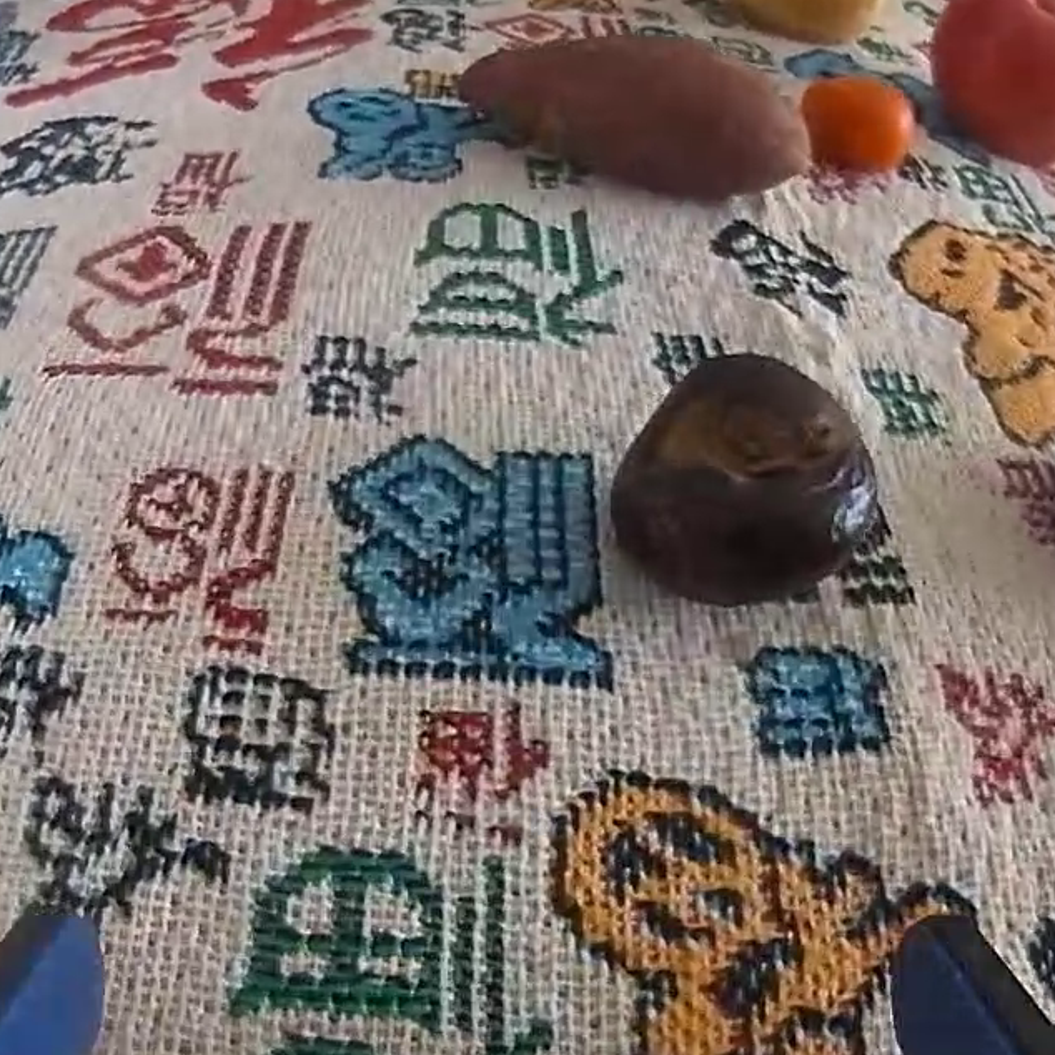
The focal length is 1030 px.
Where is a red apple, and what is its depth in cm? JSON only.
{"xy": [1025, 67], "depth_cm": 25.4}
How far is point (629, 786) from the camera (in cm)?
14.3
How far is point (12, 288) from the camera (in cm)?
20.4
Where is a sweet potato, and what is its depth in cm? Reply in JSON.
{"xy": [634, 112], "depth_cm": 22.3}
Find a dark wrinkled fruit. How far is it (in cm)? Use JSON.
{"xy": [742, 503], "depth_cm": 14.6}
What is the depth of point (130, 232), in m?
0.219
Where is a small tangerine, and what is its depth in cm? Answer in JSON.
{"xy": [856, 120], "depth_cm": 24.9}
